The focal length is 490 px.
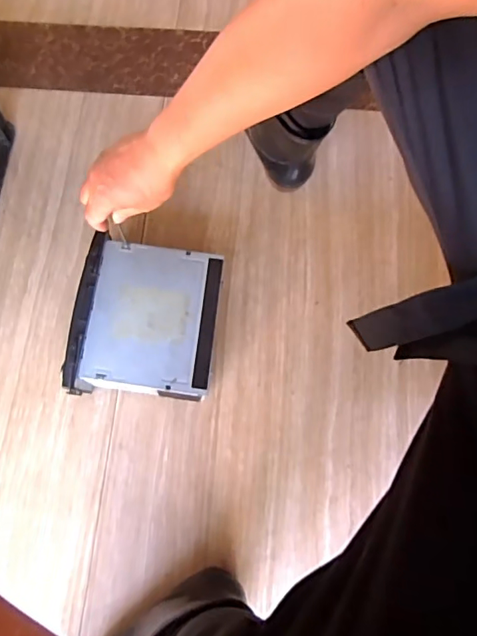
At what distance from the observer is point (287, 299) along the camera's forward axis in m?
0.736

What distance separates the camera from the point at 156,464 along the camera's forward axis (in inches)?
26.82

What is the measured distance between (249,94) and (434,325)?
0.721 ft

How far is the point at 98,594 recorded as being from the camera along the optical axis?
635 mm

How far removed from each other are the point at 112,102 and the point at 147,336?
451mm

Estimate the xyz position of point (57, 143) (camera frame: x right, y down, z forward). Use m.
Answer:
(-0.322, -0.312, 0.806)

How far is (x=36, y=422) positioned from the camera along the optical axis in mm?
671

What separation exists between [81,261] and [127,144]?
335mm

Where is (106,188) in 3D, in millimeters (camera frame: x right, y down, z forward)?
(-132, -129, 459)

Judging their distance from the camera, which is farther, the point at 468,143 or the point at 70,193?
the point at 70,193

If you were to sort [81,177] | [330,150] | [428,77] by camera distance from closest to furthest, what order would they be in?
[428,77]
[81,177]
[330,150]

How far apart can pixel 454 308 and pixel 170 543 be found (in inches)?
18.84

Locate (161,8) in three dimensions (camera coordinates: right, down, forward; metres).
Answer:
(-0.147, -0.582, 0.848)

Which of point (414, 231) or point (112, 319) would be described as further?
point (414, 231)

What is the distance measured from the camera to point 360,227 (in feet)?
2.535

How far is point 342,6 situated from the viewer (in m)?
0.293

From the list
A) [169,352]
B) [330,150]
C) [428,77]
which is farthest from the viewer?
[330,150]

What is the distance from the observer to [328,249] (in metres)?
0.759

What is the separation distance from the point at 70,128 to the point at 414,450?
2.479ft

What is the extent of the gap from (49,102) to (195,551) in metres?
0.745

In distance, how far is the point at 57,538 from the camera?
650 mm

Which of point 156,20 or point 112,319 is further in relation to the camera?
point 156,20

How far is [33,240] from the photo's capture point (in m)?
0.742
